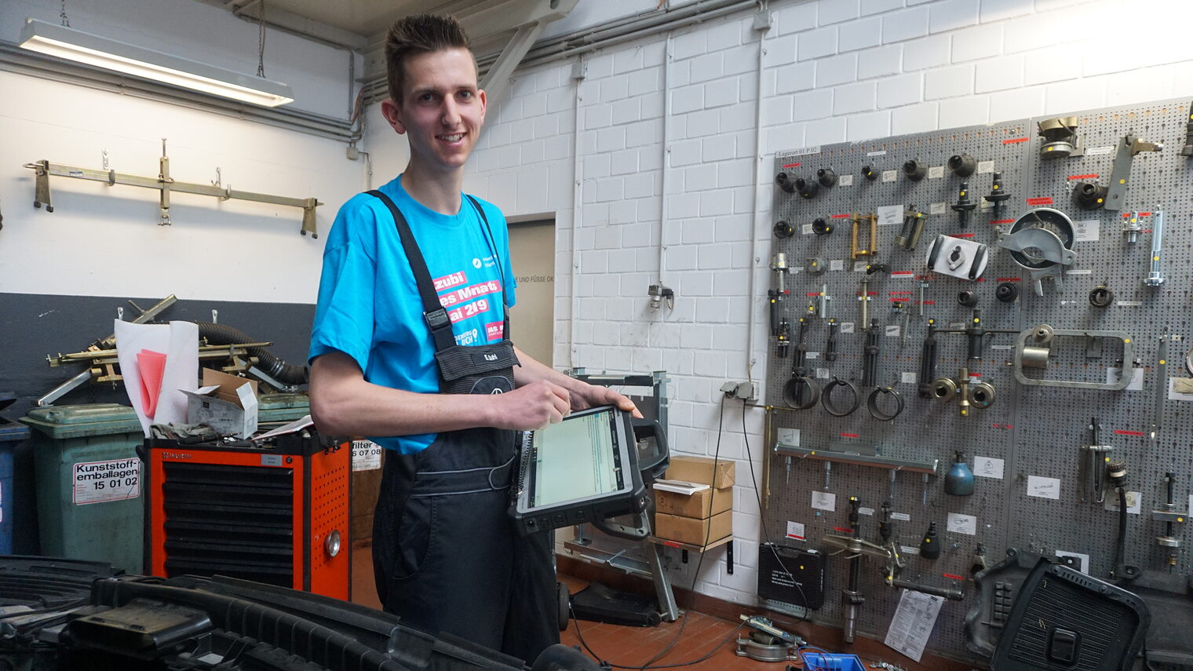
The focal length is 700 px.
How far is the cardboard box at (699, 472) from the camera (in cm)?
345.3
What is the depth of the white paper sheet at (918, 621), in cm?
298.6
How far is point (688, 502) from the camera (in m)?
3.318
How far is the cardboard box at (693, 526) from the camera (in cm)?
331.4
